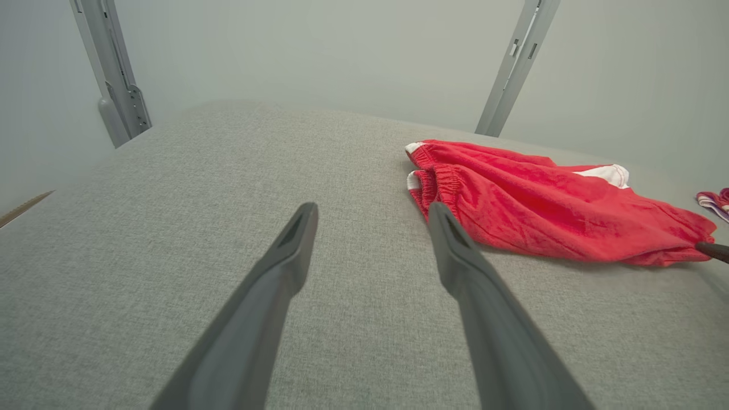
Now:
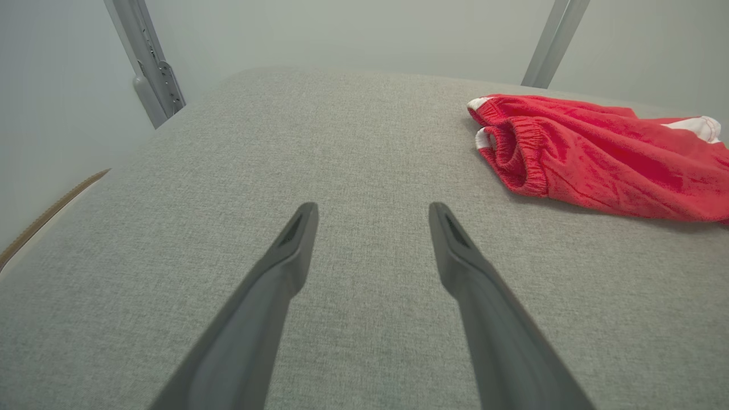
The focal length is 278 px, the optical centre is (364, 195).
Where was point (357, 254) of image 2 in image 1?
hidden
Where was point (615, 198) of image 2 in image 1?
[523, 240]
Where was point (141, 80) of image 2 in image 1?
[107, 101]
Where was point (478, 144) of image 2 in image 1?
[409, 186]
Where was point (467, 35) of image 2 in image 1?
[426, 83]
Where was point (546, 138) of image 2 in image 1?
[462, 185]
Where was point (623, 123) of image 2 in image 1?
[539, 171]
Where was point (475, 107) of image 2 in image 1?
[410, 151]
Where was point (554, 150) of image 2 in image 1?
[468, 196]
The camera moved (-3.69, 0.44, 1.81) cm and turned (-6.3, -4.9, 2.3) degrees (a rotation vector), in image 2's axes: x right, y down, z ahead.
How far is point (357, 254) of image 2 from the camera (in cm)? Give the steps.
In image 1: hidden, so can't triangulate
Estimated depth ≈ 18.7 cm
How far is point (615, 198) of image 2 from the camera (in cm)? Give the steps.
In image 1: (523, 240)
Lens distortion: too large to triangulate
Estimated depth ≈ 20.5 cm
